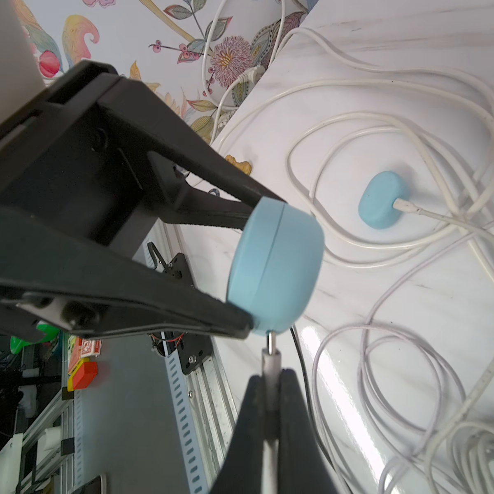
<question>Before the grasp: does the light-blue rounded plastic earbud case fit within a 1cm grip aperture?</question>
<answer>No</answer>
